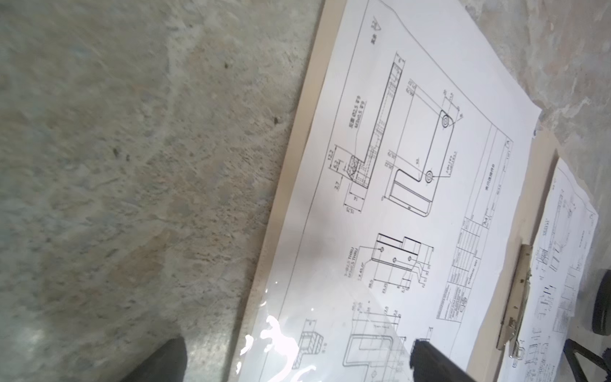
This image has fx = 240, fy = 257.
**Question:** Does the spot at (241, 234) appear closer to the camera than the spot at (428, 103) in this picture? True or false?
**Answer:** True

**Question:** the spot at (158, 214) vs the spot at (543, 189), which is further away
**Answer:** The spot at (543, 189)

**Question:** distance from camera to the spot at (122, 259)?
**Answer:** 3.1 inches

